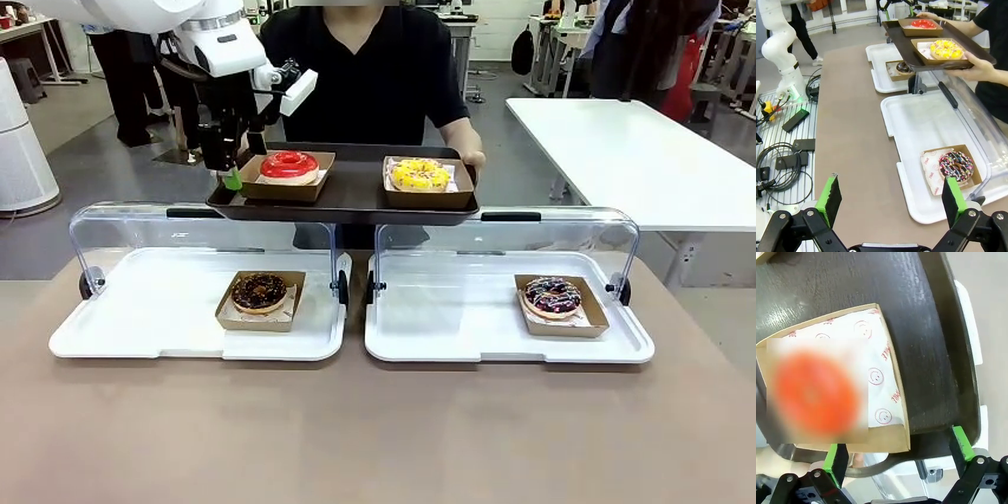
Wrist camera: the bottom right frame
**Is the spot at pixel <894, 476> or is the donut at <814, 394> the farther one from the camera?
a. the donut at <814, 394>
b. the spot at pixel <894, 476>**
b.

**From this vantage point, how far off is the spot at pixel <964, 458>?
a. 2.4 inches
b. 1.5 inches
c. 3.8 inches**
c.

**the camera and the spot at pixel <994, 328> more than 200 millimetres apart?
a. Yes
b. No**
a.

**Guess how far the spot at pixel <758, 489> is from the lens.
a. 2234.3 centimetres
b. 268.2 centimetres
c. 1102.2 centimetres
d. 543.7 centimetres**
b.

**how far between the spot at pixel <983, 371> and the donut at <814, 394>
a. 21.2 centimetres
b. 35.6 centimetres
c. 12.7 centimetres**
b.

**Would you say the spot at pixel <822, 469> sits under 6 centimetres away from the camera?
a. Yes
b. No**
b.

